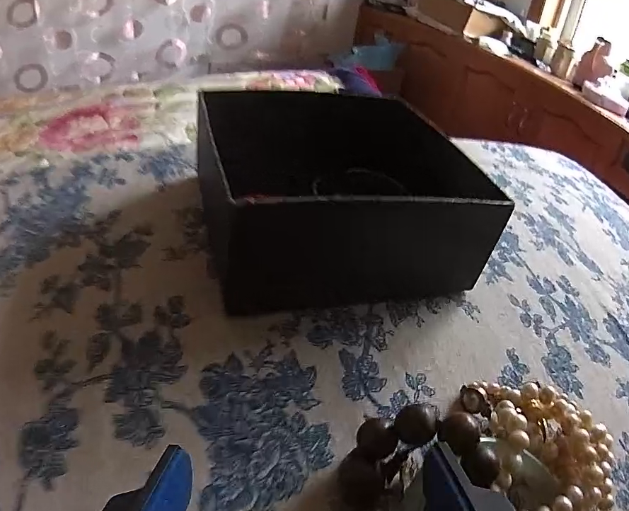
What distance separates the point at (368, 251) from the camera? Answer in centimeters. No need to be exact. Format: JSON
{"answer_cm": 17}

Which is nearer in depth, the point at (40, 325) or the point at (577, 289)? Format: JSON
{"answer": "point at (40, 325)"}

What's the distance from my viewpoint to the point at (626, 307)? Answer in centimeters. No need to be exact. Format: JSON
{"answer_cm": 24}

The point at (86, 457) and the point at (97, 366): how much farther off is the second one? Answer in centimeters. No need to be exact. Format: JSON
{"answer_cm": 3}

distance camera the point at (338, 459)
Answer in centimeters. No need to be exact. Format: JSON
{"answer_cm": 14}

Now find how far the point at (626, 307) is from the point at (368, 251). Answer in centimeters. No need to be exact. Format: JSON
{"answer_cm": 20}

